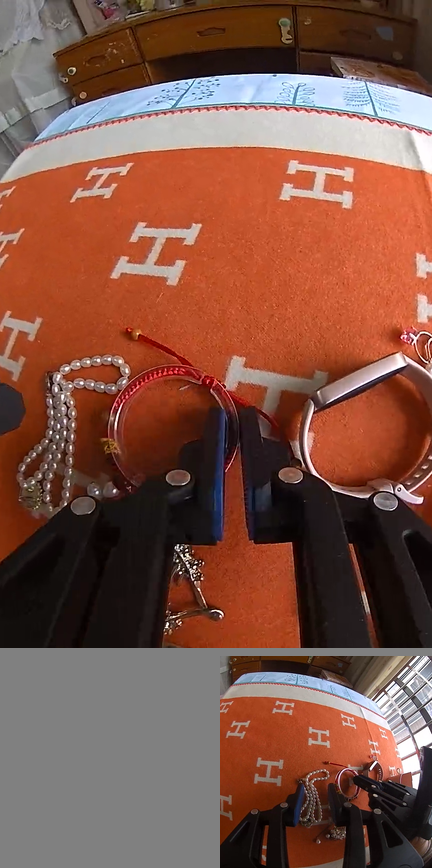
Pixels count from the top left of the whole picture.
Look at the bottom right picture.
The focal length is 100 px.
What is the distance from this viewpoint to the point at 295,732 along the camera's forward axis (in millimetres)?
183

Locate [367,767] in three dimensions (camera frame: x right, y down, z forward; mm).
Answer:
(96, 13, 218)

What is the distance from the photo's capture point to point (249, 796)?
0.378 ft

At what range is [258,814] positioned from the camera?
0.191 feet

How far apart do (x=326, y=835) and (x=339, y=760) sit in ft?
0.49

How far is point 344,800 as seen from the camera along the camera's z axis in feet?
0.29

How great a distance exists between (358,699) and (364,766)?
0.30 meters

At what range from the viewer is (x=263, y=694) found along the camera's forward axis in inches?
7.01

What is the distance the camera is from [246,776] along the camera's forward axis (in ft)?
0.40

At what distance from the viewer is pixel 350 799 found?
18.1 centimetres

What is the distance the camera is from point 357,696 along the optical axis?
365 millimetres

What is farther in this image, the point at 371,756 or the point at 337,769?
the point at 371,756

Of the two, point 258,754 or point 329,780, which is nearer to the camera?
point 258,754

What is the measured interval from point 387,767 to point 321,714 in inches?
9.87

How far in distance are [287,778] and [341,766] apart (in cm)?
10.7

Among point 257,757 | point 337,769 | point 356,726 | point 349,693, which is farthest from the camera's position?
point 349,693

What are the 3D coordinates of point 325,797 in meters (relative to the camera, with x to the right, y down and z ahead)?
(0.000, 0.062, 0.168)
